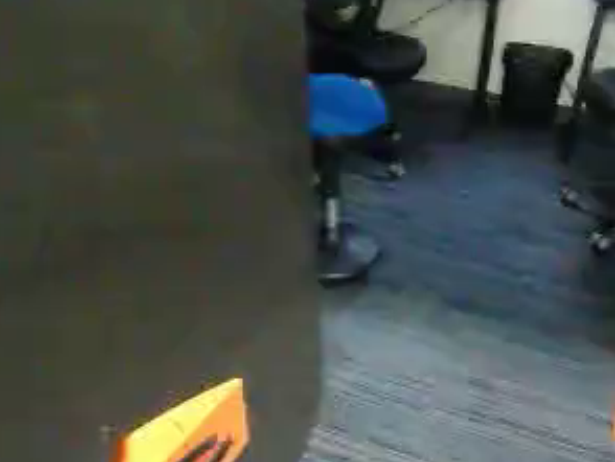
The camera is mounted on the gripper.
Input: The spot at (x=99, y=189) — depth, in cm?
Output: 44 cm
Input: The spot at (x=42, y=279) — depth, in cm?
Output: 39 cm
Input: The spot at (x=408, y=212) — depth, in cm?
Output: 199 cm
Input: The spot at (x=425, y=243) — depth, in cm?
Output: 179 cm
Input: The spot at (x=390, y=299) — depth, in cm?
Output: 153 cm
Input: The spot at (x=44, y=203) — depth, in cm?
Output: 39 cm
